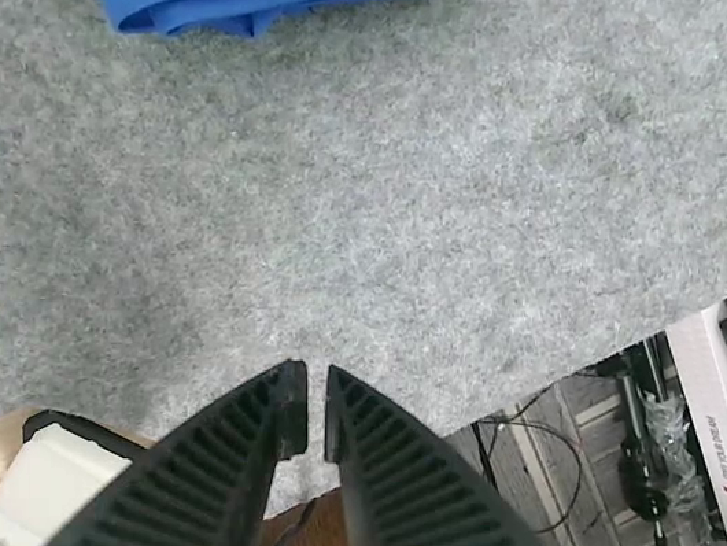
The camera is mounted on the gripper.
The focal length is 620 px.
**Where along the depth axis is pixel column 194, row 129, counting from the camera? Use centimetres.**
Depth: 22.4 cm.

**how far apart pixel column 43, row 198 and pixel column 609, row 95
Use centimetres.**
Roughly 22.1 cm.

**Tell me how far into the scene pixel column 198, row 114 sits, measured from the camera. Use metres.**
0.223 m, roughly.

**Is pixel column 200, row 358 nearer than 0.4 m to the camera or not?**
Yes

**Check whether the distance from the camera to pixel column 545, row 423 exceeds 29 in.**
Yes

